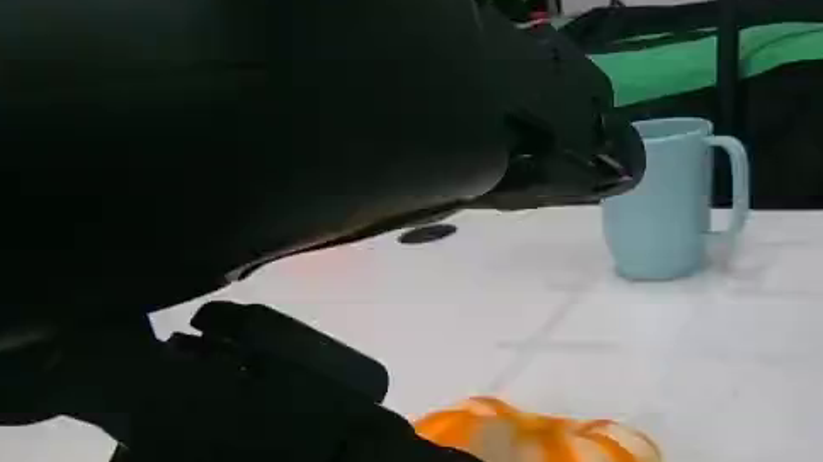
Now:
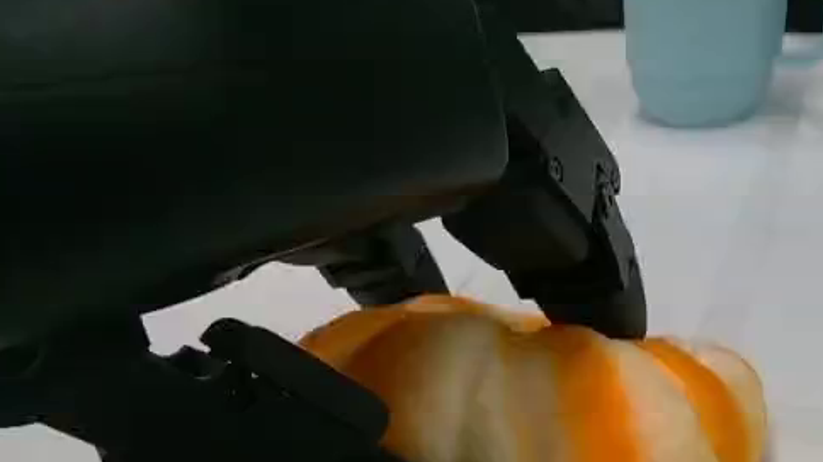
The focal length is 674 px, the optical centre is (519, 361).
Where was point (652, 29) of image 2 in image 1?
[617, 217]
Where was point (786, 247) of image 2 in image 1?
[700, 361]
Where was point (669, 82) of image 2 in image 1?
[630, 251]
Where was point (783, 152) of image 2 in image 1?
[707, 298]
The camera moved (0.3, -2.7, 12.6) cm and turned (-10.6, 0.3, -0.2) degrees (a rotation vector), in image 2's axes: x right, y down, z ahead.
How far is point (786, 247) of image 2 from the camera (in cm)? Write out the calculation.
Match in image 1: (700, 361)
Lens distortion: small
With the camera's turn undone = (700, 361) rotated by (10.6, -0.3, 0.2) degrees = (700, 236)
Parallax in x = 700 - 786 = -86 px
Pixels from centre = 700 - 519 = 181 px
Depth = (focal length * move right - pixels from centre * move ahead) / parallax = (674 * 0.3 - 181 * 12.6) / (-86) = (202.2 - 2280.6) / (-86) = -2078.4 / (-86) = 24.2 cm
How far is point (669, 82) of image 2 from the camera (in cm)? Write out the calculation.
Match in image 1: (630, 251)
Lens distortion: small
With the camera's turn undone = (630, 251) rotated by (10.6, -0.3, 0.2) degrees = (632, 118)
Parallax in x = 632 - 669 = -37 px
Pixels from centre = 632 - 519 = 113 px
Depth = (focal length * move right - pixels from centre * move ahead) / parallax = (674 * 0.3 - 113 * 12.6) / (-37) = (202.2 - 1423.8) / (-37) = -1221.6 / (-37) = 33.0 cm
